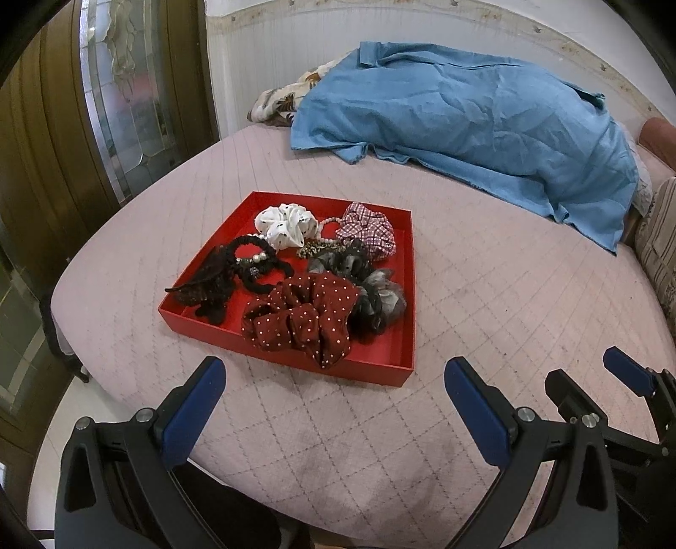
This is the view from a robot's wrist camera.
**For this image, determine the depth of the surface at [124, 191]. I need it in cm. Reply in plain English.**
From the lens, the surface at [124, 191] is about 66.7 cm away.

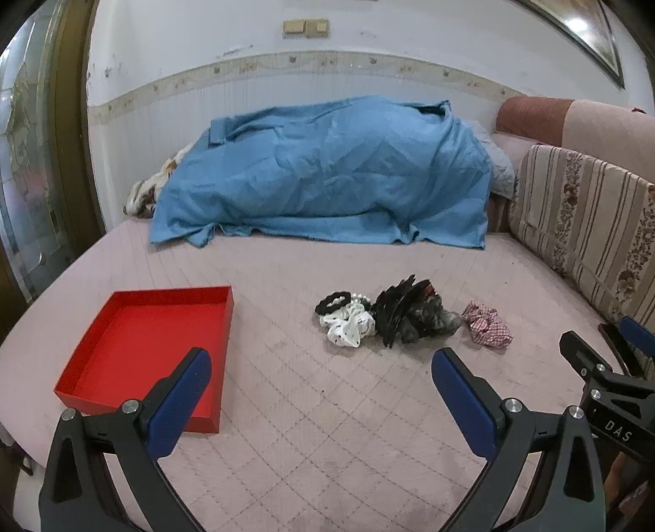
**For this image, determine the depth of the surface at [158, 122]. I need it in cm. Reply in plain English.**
From the lens, the surface at [158, 122] is about 80.4 cm away.

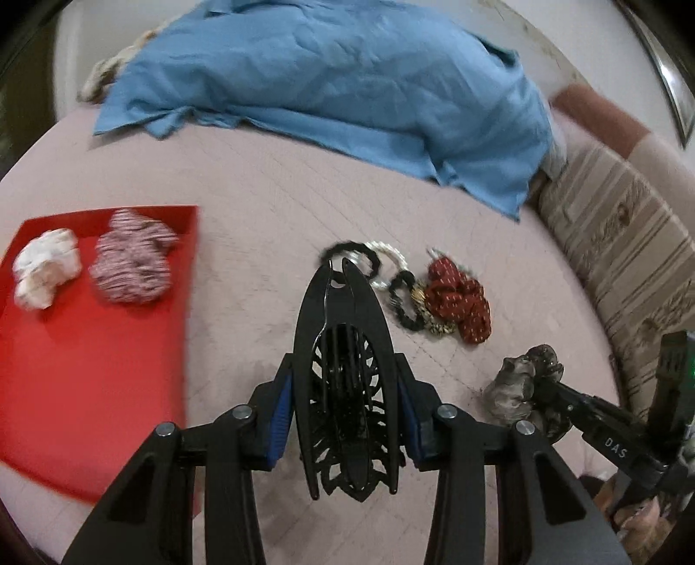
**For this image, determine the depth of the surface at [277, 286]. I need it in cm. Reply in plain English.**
From the lens, the surface at [277, 286] is about 22.3 cm away.

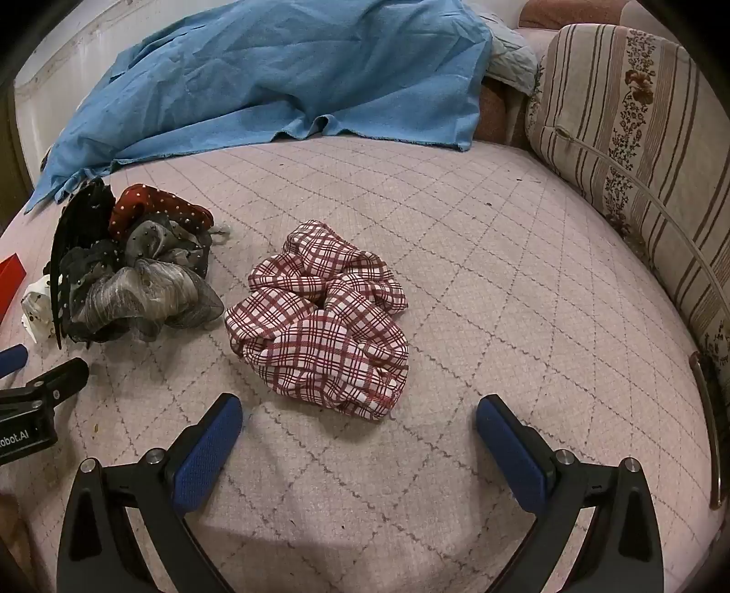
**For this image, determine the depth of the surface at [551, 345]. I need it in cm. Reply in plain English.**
From the lens, the surface at [551, 345] is about 12.9 cm away.

